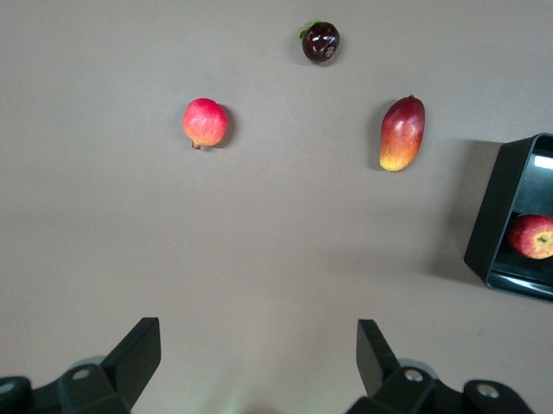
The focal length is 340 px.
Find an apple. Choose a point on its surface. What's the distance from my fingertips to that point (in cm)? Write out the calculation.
Where the fingertips would meet: pixel (258, 337), depth ≈ 16.4 cm
Apple: pixel (533, 237), depth ≈ 52.5 cm
Ahead = object depth − fingertip depth = 52.5 − 16.4 = 36.1 cm
Right of the fingertips ≈ 41.3 cm
Down from the fingertips ≈ -2.0 cm
Straight-line distance = √(ahead² + right² + down²) = √(36.1² + 41.3² + (-2.0)²) = 54.9 cm
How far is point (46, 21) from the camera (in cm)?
62.0
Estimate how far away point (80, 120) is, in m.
0.64
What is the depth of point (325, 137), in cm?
59.9
